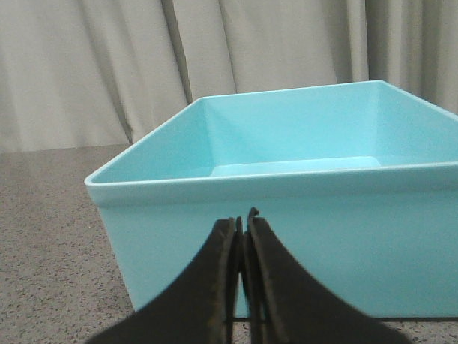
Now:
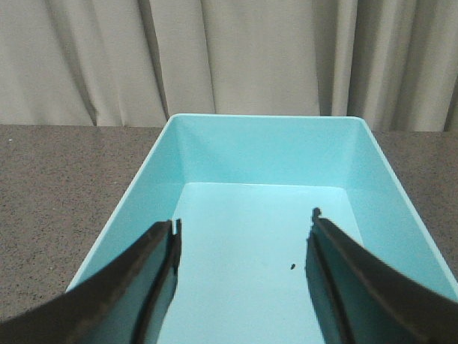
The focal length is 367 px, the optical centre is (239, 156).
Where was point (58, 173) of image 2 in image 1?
hidden
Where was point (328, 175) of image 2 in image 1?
[356, 144]
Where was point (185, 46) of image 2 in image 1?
[209, 54]
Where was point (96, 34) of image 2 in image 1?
[130, 54]
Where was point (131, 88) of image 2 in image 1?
[162, 101]
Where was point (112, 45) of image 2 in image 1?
[143, 61]
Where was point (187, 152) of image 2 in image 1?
[215, 134]
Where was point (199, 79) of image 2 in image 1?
[224, 84]
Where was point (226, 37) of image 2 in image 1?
[246, 44]
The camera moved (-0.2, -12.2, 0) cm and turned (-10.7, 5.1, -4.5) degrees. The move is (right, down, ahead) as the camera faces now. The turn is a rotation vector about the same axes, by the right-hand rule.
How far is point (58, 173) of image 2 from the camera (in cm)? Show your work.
In image 1: hidden, so can't triangulate
Estimated depth ≈ 54.2 cm
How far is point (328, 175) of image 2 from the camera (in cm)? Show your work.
In image 1: (356, 144)
Lens distortion: small
With the camera's turn undone = (356, 144) rotated by (10.7, -5.1, 4.5) degrees = (326, 83)
Shift in y = 83 − 175 = -92 px
Pixels from centre = 83 − 156 = -73 px
Depth = (focal length × move down − pixels from centre × move ahead) ÷ shift = (367 × (-12.2) − (-73) × 0) ÷ (-92) = (-4477.4 − 0) ÷ (-92) = -4477.4 ÷ (-92) = 48.7 cm
